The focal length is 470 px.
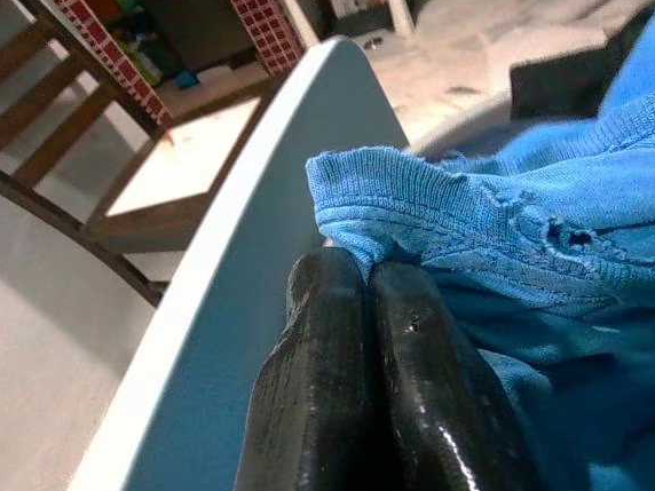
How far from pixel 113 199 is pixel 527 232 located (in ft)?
3.169

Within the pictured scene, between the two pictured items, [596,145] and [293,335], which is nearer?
[293,335]

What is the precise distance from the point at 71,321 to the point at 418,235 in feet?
3.583

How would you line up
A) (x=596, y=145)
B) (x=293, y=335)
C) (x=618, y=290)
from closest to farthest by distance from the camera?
(x=293, y=335) < (x=618, y=290) < (x=596, y=145)

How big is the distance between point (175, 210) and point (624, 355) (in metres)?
0.775

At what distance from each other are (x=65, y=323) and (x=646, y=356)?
3.623ft

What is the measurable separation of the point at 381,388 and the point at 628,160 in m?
0.081

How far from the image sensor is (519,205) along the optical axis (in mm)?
94

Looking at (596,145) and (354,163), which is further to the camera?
(596,145)

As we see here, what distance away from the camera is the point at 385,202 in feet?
0.304

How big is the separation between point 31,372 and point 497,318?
107.1cm

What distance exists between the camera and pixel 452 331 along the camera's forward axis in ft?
0.220

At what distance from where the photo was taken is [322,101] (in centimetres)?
34.9

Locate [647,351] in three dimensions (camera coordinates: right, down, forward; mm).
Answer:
(70, 23, 100)

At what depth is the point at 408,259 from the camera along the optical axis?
0.094 m

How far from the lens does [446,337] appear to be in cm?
6.5

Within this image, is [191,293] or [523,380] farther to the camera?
[191,293]

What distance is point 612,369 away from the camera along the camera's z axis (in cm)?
10.4

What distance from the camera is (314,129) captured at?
0.332 metres

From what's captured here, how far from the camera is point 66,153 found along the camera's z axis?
3.329 ft

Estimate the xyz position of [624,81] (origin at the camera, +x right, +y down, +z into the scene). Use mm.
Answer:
(99, -55, 154)

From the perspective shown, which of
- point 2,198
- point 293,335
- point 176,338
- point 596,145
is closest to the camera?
point 293,335

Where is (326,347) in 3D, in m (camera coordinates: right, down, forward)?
(0.000, 0.014, 0.063)
